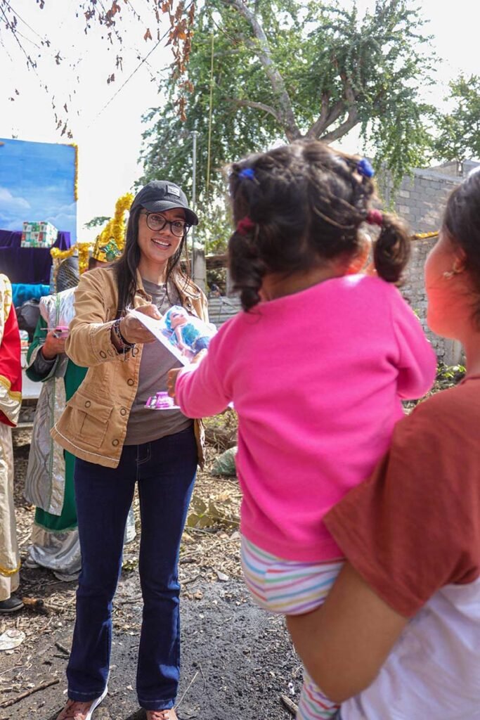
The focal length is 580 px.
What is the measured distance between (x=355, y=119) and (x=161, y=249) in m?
15.8

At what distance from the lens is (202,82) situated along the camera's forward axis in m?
16.2

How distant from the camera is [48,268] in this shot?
27.4 feet

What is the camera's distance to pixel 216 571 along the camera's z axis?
3703 mm

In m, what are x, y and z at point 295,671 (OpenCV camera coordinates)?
(0.25, 1.39, 2.59)

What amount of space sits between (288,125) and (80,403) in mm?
15887

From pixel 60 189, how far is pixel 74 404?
736 cm

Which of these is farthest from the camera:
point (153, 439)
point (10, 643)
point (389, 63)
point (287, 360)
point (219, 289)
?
point (389, 63)

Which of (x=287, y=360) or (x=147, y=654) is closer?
(x=287, y=360)

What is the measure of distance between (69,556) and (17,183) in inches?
261

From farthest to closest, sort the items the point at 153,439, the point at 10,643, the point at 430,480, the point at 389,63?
the point at 389,63
the point at 10,643
the point at 153,439
the point at 430,480

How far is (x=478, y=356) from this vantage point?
1.03 m

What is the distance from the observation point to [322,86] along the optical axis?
52.3ft

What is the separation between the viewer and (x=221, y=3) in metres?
13.8

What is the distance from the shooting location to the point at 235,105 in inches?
677

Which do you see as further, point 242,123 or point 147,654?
point 242,123

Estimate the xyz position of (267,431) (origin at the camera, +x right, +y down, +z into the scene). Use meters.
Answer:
(0.05, 0.12, 1.01)

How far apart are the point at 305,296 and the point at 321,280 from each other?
0.18 feet

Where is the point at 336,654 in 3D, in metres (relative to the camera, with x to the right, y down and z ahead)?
(0.15, 0.46, 0.89)

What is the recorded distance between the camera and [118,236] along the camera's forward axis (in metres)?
3.60

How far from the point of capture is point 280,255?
39.4 inches

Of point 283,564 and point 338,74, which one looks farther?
point 338,74

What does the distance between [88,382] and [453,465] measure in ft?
5.43
